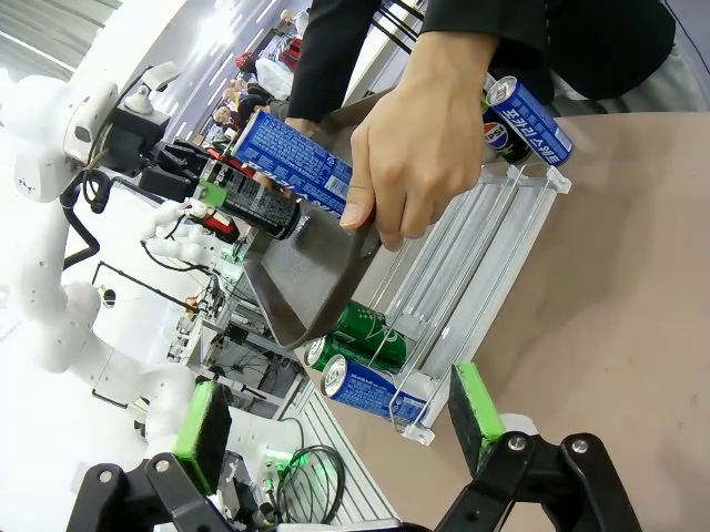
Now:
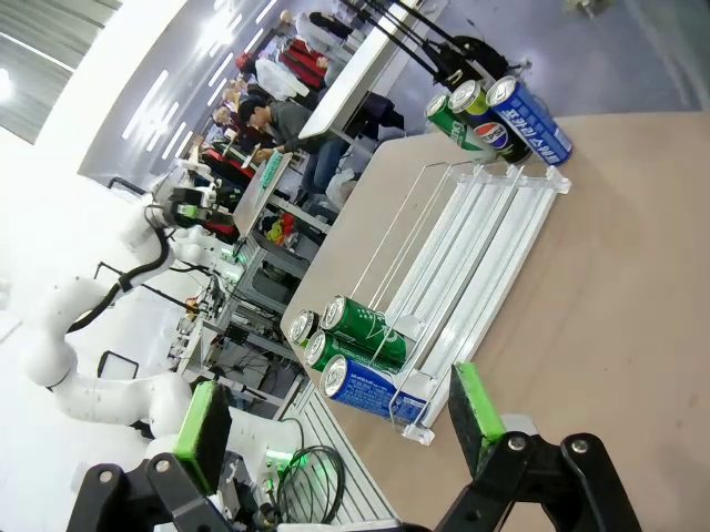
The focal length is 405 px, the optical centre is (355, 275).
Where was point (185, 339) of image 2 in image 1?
[185, 339]
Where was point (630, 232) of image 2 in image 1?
[631, 232]
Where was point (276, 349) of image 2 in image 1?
[276, 349]
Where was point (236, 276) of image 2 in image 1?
[236, 275]
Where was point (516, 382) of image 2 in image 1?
[516, 383]
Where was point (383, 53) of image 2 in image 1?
[383, 52]
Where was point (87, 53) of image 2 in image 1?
[87, 53]
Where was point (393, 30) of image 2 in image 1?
[393, 29]
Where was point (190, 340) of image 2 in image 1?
[189, 340]
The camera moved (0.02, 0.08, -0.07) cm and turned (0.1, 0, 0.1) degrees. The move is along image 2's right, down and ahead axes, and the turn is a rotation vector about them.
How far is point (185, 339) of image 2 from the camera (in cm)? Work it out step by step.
In image 1: (185, 339)
Lens distortion: too large to triangulate
Estimated depth ~ 248.8 cm
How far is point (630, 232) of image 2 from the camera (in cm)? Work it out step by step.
In image 1: (631, 232)
Lens distortion: too large to triangulate
Estimated depth ~ 35.6 cm
